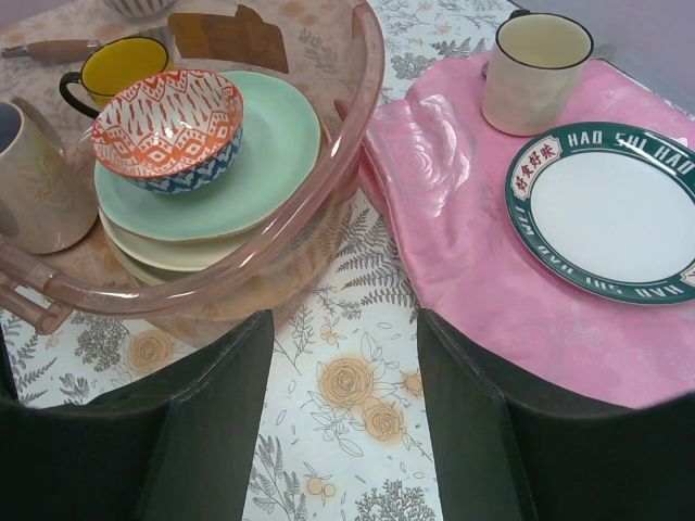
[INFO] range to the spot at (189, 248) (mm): 323
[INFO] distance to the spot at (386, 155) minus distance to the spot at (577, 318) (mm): 54
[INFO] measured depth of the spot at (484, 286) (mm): 355
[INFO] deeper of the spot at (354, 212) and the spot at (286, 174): spot at (354, 212)
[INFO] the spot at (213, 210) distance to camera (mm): 339
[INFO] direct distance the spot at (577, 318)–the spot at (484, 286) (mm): 79
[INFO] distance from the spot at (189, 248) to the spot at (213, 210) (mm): 37
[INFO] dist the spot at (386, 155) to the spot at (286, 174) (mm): 105
